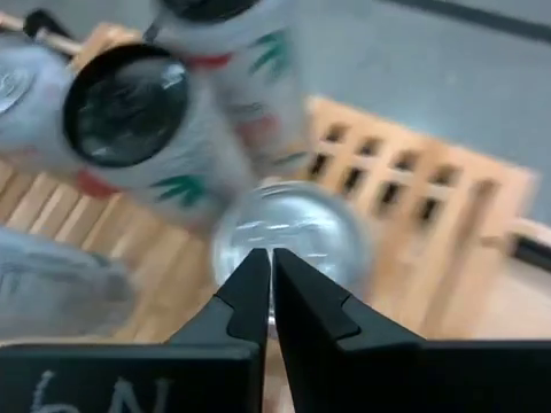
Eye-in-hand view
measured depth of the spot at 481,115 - 1.332 metres.
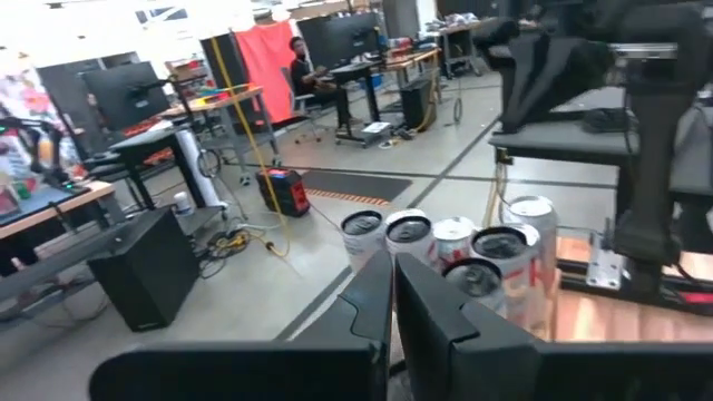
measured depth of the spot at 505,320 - 0.065 metres.
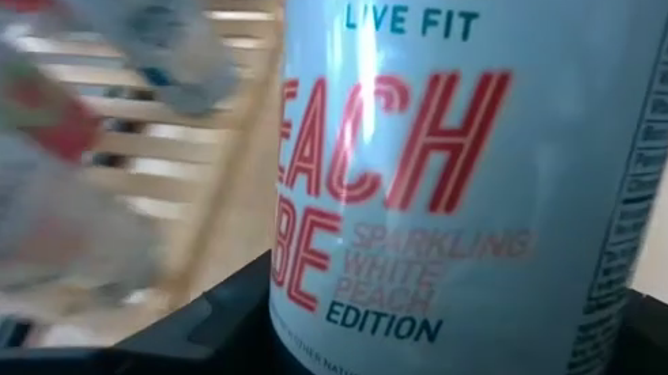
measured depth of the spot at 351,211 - 0.057 metres.
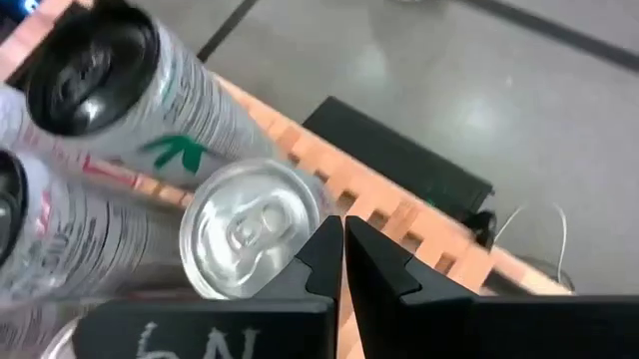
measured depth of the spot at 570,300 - 0.036 metres.
